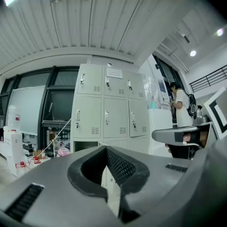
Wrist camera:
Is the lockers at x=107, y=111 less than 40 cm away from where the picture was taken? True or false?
False.
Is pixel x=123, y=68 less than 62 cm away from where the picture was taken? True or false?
False.
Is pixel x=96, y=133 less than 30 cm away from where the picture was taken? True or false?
False.
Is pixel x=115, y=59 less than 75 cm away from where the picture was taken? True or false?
False.
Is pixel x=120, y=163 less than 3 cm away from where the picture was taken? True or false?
False.
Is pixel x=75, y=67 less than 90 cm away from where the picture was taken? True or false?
False.
